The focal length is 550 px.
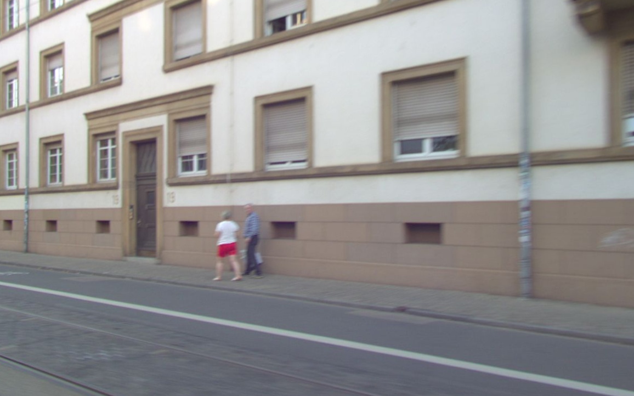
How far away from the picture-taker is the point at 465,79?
34.4ft

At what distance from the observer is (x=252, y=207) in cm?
1260

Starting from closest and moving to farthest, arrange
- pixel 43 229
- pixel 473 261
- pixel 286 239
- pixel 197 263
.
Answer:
pixel 473 261 < pixel 286 239 < pixel 197 263 < pixel 43 229

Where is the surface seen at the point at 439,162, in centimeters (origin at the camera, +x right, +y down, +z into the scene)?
(228, -66, 1059)

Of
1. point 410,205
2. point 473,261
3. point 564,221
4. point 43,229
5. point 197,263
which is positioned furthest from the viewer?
point 43,229

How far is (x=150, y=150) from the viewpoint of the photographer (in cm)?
1679

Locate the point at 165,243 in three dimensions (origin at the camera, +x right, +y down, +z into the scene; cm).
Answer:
(-434, 128, 1531)

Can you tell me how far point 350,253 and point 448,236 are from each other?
217 centimetres

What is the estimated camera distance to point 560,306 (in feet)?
29.8

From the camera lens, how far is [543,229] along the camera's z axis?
9660 millimetres

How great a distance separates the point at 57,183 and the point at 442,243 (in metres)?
14.7

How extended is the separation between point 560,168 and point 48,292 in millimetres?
9652

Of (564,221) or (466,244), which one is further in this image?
(466,244)

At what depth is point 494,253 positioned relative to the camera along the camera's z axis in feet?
33.1

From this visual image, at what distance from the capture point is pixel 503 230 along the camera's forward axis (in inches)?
395

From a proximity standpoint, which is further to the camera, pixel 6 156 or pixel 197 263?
pixel 6 156

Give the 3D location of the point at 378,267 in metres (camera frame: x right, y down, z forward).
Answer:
(1.24, 1.38, 11.38)

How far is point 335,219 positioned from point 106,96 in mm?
9643

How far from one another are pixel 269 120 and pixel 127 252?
6503 mm

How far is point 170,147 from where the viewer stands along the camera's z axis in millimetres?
15301

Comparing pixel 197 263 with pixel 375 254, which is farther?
pixel 197 263

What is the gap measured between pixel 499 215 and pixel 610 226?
1677 millimetres

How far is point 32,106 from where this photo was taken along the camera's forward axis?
65.1 feet
